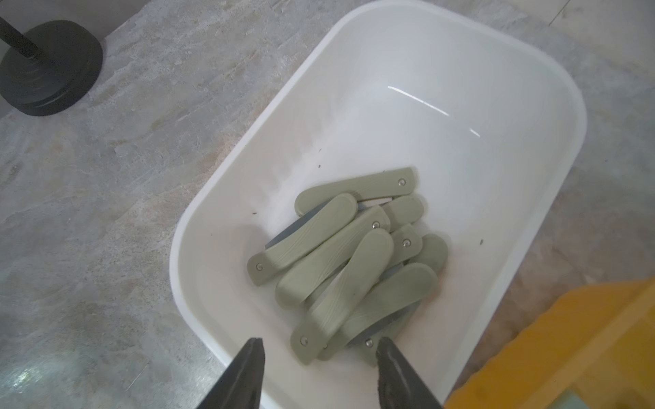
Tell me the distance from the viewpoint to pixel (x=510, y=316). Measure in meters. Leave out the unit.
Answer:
0.165
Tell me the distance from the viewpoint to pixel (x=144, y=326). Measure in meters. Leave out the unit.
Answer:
0.194
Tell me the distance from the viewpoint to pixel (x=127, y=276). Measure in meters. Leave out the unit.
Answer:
0.207
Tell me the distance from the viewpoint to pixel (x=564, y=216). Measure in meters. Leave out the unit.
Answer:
0.180
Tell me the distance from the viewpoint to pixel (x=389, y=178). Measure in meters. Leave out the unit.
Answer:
0.191
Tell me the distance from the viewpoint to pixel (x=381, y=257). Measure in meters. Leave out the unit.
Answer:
0.159
